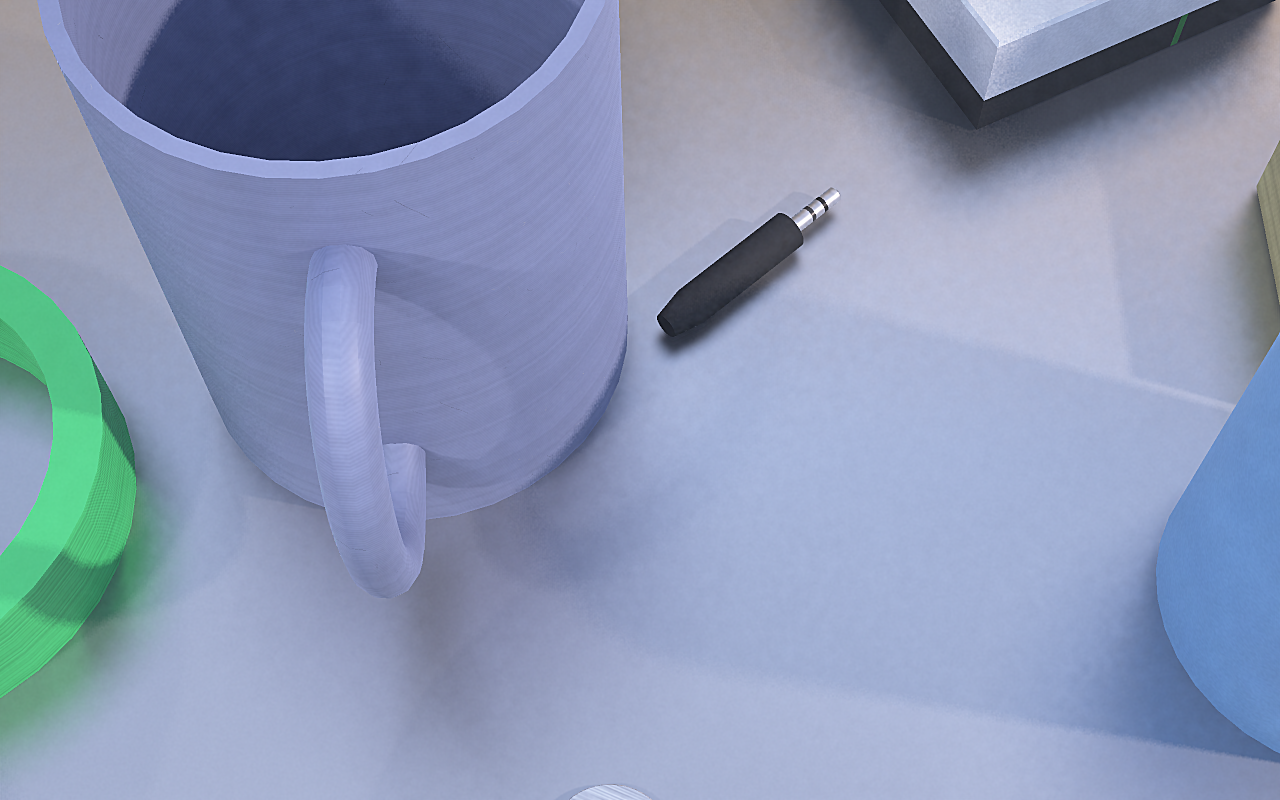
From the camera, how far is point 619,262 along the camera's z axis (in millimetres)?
326

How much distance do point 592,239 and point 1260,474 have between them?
115 millimetres

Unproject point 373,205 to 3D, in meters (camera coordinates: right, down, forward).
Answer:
(-0.038, -0.028, 0.251)

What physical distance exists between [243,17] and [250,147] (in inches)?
1.32

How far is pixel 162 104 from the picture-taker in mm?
315

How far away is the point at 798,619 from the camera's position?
13.06 inches

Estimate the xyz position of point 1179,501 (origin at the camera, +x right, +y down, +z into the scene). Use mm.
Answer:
(102, 19, 333)

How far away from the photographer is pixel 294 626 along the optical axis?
332 millimetres

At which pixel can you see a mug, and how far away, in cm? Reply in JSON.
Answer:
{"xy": [409, 227], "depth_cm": 25.8}

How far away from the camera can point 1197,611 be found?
313mm

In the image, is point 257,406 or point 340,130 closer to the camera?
point 257,406

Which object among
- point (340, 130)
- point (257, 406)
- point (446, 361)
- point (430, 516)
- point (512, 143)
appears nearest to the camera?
point (512, 143)

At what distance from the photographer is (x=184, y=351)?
1.186 ft

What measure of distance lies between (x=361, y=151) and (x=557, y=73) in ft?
0.426

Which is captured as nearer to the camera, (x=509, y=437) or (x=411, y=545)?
(x=411, y=545)

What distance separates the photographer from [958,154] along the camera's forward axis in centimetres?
38.4

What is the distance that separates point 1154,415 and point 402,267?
165mm

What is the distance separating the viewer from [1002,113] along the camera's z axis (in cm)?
38.5
